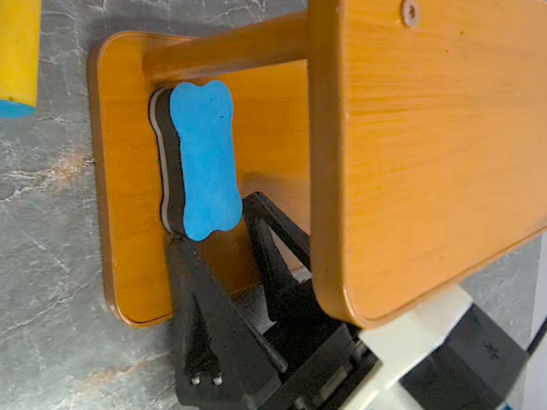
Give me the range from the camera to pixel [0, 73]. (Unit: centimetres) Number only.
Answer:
16.3
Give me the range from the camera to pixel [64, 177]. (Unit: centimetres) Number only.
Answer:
20.6
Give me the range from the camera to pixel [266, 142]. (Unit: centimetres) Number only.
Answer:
28.5
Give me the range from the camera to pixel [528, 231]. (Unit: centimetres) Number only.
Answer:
23.9
